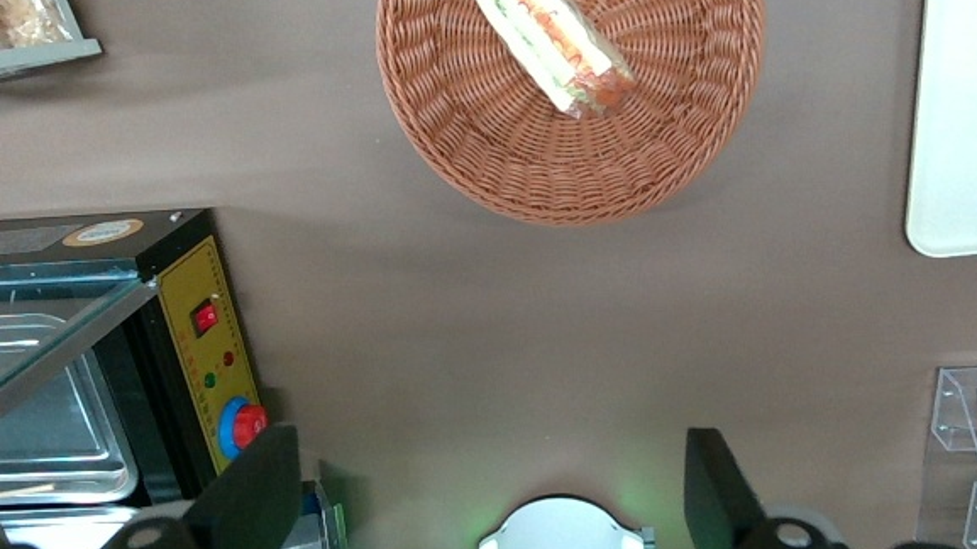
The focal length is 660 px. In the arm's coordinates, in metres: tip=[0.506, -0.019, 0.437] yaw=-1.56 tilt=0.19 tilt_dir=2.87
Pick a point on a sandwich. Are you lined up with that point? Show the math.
Sandwich: at (551, 33)
Where the gripper would land: (554, 119)
Offset right in the image ≈ 0.002 m
Offset up in the image ≈ 0.077 m
Image right, in the arm's axes = (cos(yaw), sin(yaw)) = (cos(-1.56), sin(-1.56)) = (0.011, -1.000)
Image up, in the arm's axes = (-sin(yaw), cos(yaw)) = (1.000, 0.011)
Move = offset right × image right + offset up × image up = 0.002 × (0.011, -1.000) + 0.077 × (1.000, 0.011) = (0.077, -0.001) m
New position = tip + move = (0.506, -0.019) + (0.077, -0.001) = (0.583, -0.020) m
Length of the move = √(0.077² + (-0.001)²) = 0.077 m
Lined up (within 0.02 m)? 0.077 ≥ 0.02, so no
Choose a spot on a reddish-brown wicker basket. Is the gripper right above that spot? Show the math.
Reddish-brown wicker basket: at (444, 109)
Where the gripper would land: (554, 119)
Offset right in the image ≈ -0.092 m
Offset up in the image ≈ 0.012 m
Image right, in the arm's axes = (cos(yaw), sin(yaw)) = (cos(-1.56), sin(-1.56)) = (0.011, -1.000)
Image up, in the arm's axes = (-sin(yaw), cos(yaw)) = (1.000, 0.011)
Move = offset right × image right + offset up × image up = -0.092 × (0.011, -1.000) + 0.012 × (1.000, 0.011) = (0.011, 0.092) m
New position = tip + move = (0.506, -0.019) + (0.011, 0.092) = (0.517, 0.073) m
Length of the move = √(0.011² + 0.092²) = 0.093 m
Lined up (within 0.02 m)? 0.093 ≥ 0.02, so no
